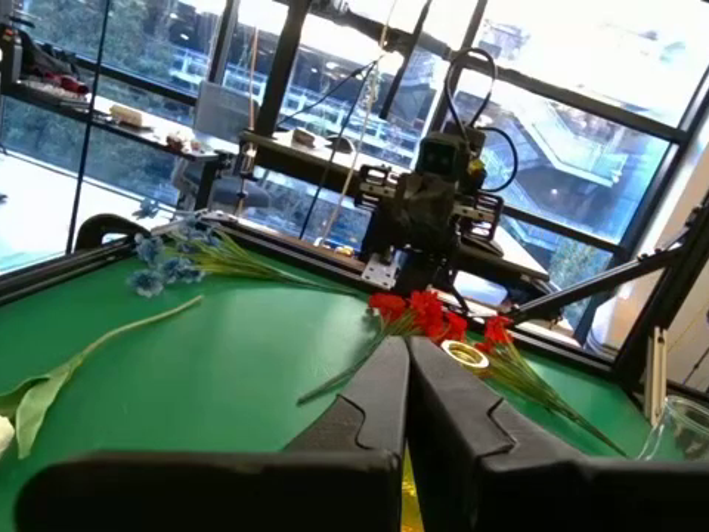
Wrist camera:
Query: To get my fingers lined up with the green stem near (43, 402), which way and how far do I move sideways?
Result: 23 centimeters to the left
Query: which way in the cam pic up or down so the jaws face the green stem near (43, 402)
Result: down
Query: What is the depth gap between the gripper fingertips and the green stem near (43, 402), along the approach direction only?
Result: roughly 19 centimeters
